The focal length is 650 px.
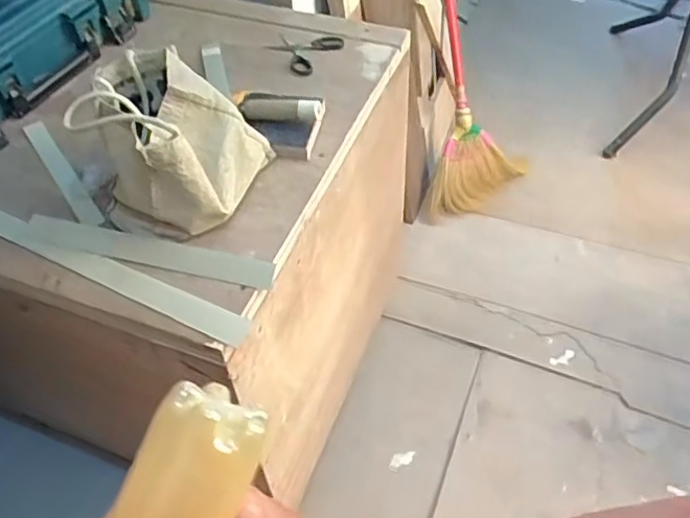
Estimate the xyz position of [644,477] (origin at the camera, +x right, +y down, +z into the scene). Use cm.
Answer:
(65.9, 48.2, 142.3)

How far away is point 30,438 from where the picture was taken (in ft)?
5.217

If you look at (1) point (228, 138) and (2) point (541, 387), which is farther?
(2) point (541, 387)

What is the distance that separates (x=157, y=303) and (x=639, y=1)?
7.974ft

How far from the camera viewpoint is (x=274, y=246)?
79.2cm

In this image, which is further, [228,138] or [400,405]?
[400,405]

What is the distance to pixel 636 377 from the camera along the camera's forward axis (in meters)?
1.601

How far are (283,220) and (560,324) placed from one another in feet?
3.613

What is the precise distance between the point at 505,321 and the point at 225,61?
1.001 metres

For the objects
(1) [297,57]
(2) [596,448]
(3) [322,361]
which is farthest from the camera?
(2) [596,448]

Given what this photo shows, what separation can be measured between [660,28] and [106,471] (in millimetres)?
2333

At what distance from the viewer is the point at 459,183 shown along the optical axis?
6.237 ft

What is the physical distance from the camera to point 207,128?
0.791m

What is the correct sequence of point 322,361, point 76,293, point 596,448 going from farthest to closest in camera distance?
point 596,448 > point 322,361 > point 76,293

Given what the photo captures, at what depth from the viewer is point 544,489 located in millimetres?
1379

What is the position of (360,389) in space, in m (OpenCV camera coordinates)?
(0.036, 0.309, 1.535)

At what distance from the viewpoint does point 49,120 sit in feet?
3.203

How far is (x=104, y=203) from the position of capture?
2.769ft

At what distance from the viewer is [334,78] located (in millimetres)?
1020

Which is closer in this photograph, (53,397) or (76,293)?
(76,293)

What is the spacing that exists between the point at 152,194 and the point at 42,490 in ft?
3.909

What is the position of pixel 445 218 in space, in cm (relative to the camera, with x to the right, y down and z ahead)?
(29.9, -11.9, 191.7)

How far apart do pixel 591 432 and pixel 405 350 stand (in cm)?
47.6
